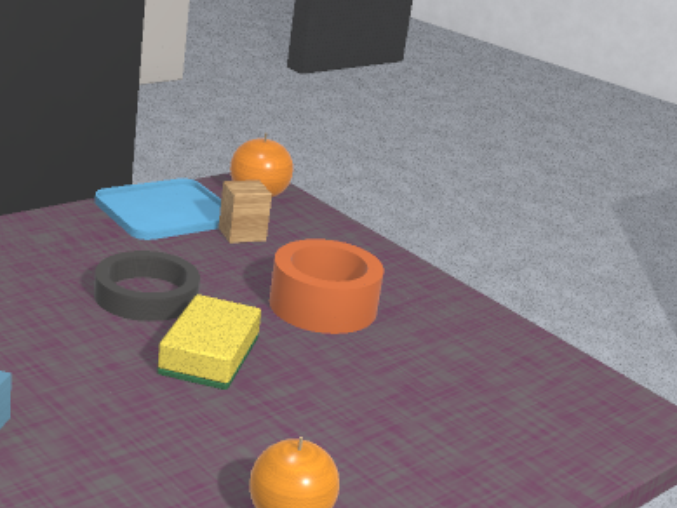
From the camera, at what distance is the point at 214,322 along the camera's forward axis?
104.6cm

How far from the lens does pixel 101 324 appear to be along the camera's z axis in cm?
108.0

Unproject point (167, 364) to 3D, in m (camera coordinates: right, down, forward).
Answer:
(-0.146, 0.094, 1.010)

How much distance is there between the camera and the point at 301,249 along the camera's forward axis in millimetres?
1170

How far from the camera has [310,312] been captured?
111.2 centimetres

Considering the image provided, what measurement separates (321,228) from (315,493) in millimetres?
544

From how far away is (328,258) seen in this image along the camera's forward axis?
3.896 feet

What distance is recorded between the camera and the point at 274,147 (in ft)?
4.468

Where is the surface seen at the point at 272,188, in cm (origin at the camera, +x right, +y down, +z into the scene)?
(-7.7, -7.6, 136.0)

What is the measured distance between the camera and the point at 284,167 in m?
1.358

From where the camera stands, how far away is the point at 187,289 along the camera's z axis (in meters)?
1.111

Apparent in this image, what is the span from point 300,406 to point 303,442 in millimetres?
149

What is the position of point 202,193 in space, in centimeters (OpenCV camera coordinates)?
(-15.9, -7.0, 137.0)

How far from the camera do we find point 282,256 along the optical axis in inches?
45.15
